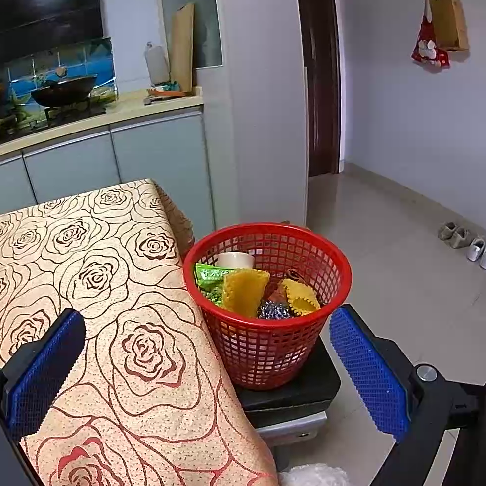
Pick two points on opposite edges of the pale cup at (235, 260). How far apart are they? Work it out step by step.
Real size ≈ 5.1 cm
Endpoints: (216, 260), (254, 260)
Size in pixels = 254 - 216 = 38 px
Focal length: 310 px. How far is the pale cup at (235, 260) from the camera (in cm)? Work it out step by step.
Distance = focal length × real size / size in pixels = 310 × 5.1 / 38 = 41.6 cm
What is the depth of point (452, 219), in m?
1.465
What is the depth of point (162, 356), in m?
0.257
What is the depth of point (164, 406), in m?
0.211
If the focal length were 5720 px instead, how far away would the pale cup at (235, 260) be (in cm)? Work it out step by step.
Distance = focal length × real size / size in pixels = 5720 × 5.1 / 38 = 767.7 cm
